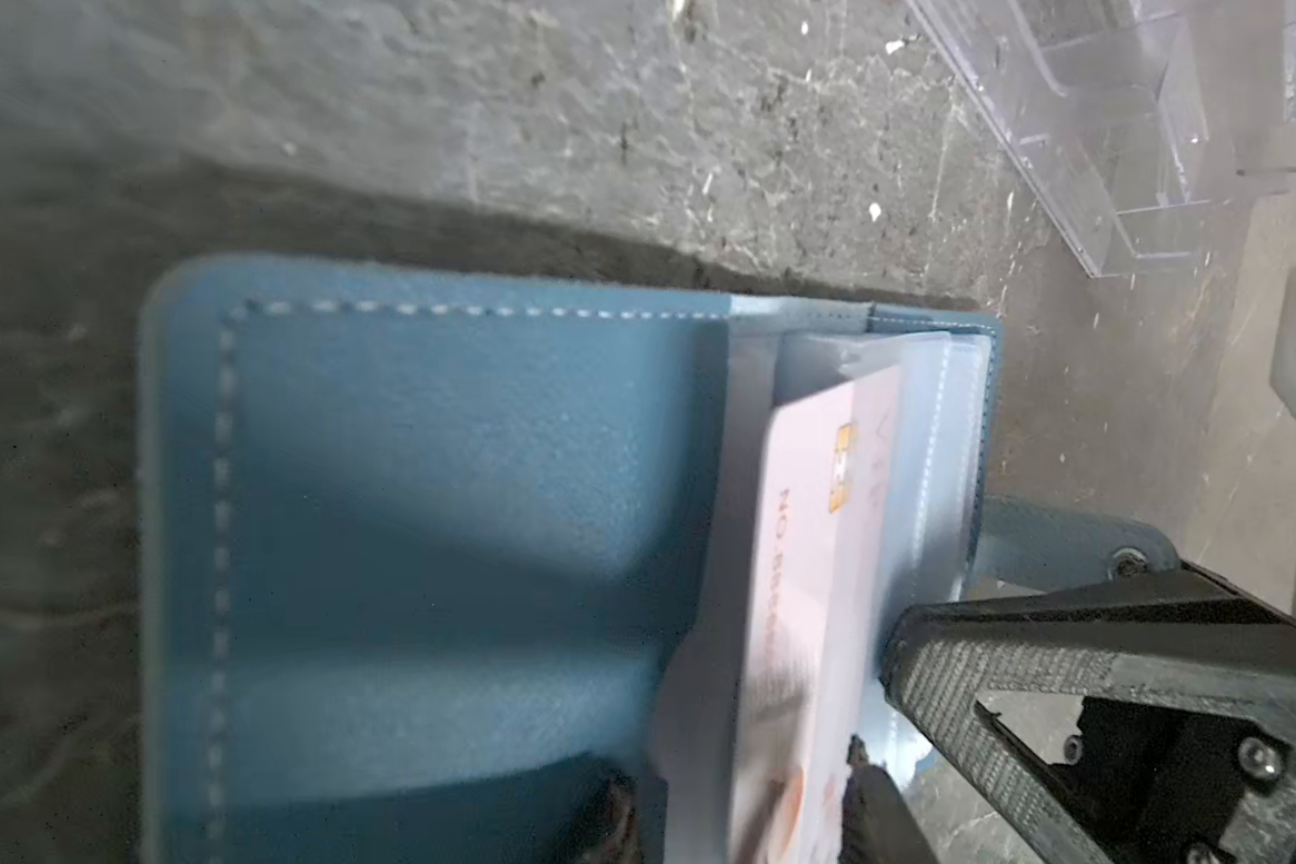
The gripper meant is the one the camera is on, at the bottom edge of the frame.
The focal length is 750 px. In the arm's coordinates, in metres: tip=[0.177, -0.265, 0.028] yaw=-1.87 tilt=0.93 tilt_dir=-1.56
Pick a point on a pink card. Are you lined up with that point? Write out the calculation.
Pink card: at (833, 435)
Where the gripper would land if lowered vertically: (682, 800)
Gap right in the picture ≈ 0.024 m
Gap up in the picture ≈ 0.043 m
Picture right, in the arm's axes = (cos(yaw), sin(yaw)) = (cos(-1.87), sin(-1.87)) = (-0.295, -0.956)
Picture up, in the arm's axes = (-sin(yaw), cos(yaw)) = (0.956, -0.295)
Move = gap right × picture right + gap up × picture up = 0.024 × (-0.295, -0.956) + 0.043 × (0.956, -0.295) = (0.034, -0.036) m
Goal = tip + move = (0.177, -0.265) + (0.034, -0.036) = (0.211, -0.301) m
Distance to move = √(0.034² + (-0.036)²) = 0.050 m
Lined up (within 0.02 m)? 0.050 ≥ 0.02, so no
